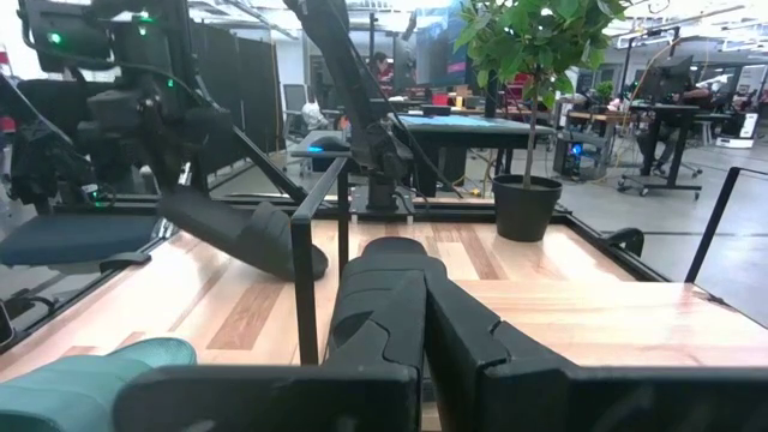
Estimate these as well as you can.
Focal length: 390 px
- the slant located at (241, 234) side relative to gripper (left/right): left
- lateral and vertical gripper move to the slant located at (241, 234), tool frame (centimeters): left: 19.3 / down: 13.7
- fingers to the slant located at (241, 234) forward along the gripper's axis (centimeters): 35.9
